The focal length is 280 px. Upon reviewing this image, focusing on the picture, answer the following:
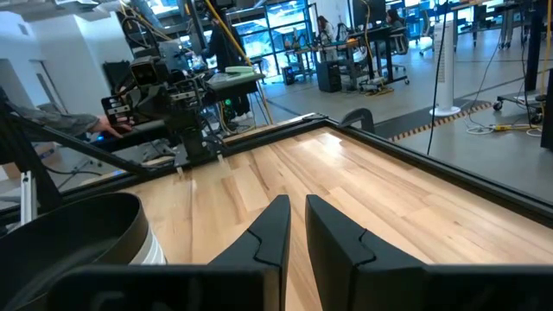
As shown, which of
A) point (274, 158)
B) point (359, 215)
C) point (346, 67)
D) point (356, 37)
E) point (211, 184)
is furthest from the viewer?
point (346, 67)

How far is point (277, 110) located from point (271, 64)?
3.512 feet

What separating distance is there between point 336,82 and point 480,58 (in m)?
2.216

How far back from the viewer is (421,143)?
2.476m

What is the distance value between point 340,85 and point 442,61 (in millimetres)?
1970

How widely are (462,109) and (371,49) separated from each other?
77.95 inches

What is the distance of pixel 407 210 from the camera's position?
386mm

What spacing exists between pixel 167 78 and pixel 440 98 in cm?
326.8

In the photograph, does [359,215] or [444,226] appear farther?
[359,215]

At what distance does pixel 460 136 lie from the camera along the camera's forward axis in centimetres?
248.2

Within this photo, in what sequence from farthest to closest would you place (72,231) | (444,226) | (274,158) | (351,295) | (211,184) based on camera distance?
(274,158)
(211,184)
(444,226)
(72,231)
(351,295)

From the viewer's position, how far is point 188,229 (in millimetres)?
464

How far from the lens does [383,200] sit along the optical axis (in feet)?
1.376

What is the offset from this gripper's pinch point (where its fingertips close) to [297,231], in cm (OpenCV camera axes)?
(2.2, 8.6, 28.6)

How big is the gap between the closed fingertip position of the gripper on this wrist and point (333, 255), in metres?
0.035

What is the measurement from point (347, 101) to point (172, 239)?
4.039 meters

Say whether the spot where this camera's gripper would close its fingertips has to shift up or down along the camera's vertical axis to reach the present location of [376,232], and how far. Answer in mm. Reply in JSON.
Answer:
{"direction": "down", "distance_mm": 78}

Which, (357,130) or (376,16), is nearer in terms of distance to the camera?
(357,130)

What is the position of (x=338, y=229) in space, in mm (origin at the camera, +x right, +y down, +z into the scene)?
(17, 20, 77)

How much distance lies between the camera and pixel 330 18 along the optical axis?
4.640 m

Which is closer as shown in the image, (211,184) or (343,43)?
(211,184)

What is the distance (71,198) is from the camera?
0.695m

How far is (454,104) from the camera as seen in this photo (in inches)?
125.04

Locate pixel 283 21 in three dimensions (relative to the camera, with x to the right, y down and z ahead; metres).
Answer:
(0.160, -2.331, 4.794)

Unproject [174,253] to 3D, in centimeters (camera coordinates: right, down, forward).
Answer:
(-14.6, 14.2, 41.1)

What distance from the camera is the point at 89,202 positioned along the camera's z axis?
31.0 cm

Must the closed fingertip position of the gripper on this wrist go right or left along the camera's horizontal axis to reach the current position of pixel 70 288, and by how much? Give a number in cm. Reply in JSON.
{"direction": "left", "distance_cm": 3.7}
